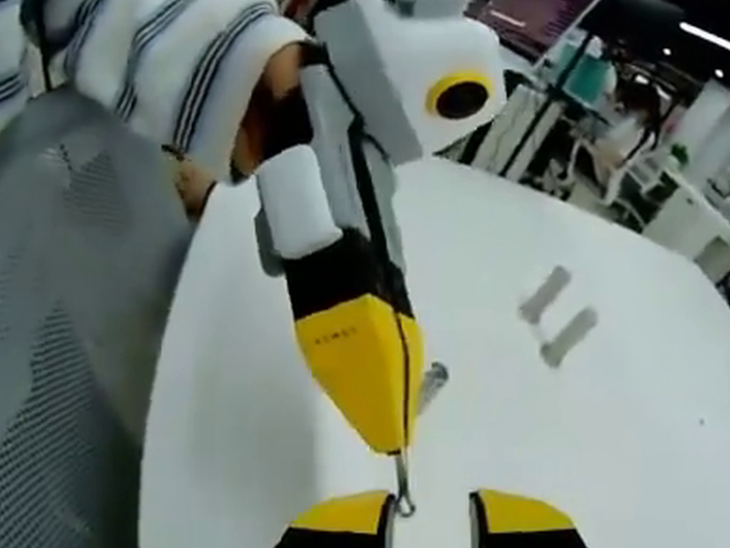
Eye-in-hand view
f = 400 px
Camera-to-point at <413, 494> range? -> 217 millimeters
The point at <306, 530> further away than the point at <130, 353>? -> no
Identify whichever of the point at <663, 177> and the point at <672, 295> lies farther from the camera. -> the point at <663, 177>
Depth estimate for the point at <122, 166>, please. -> 240 millimeters
